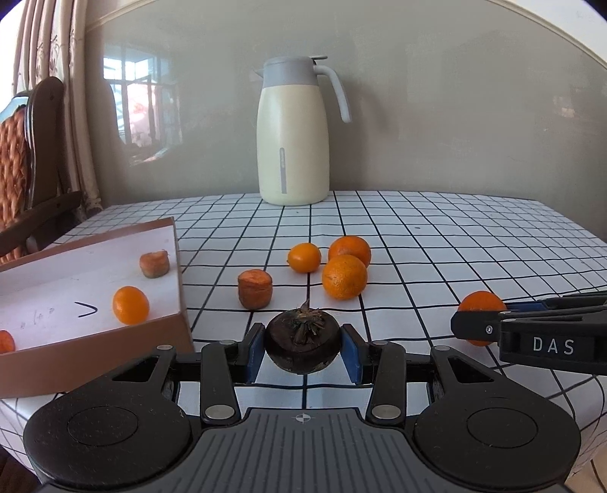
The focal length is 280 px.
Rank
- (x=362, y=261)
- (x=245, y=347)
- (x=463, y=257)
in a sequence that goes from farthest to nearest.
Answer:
(x=463, y=257) > (x=362, y=261) > (x=245, y=347)

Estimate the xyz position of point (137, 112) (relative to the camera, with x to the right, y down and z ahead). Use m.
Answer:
(-0.404, -0.365, 0.531)

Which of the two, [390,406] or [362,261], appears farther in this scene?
[362,261]

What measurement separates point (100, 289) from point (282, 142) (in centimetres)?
35.0

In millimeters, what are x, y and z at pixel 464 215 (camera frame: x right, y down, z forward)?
(285, -84, 438)

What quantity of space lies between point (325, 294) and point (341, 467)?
214mm

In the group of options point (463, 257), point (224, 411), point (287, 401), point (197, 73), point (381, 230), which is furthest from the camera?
point (197, 73)

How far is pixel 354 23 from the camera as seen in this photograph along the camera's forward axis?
0.436 metres

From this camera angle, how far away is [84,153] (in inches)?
20.97

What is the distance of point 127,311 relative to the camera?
19.8cm

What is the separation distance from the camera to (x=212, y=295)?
259 millimetres

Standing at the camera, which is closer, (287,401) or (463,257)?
(287,401)

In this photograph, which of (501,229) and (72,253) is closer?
(72,253)

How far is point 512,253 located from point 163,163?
71.7 centimetres

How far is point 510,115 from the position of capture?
0.493m

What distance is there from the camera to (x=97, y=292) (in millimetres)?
254

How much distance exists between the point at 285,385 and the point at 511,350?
0.132 meters

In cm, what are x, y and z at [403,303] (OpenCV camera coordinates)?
(8.8, 3.6, 23.8)

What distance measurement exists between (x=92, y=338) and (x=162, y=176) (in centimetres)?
57.5

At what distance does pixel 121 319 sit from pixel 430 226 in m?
0.408

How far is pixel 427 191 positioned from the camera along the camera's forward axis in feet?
1.877

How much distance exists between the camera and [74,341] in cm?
13.2

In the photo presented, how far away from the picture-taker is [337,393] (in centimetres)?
16.0
